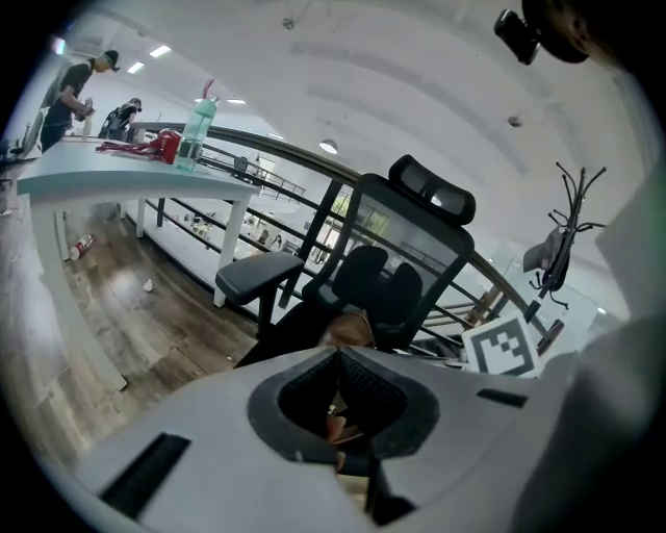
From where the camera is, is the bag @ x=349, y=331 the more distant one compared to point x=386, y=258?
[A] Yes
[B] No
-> [B] No
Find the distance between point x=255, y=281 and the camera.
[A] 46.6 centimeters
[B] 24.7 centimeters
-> [B] 24.7 centimeters
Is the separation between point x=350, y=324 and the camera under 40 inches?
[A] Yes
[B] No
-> [A] Yes
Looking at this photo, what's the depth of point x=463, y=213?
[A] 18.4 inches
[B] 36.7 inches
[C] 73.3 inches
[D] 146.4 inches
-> [A] 18.4 inches
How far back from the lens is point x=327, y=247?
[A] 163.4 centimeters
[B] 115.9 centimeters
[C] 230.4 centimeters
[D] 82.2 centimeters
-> [D] 82.2 centimeters
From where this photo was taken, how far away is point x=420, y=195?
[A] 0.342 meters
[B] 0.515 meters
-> [B] 0.515 meters
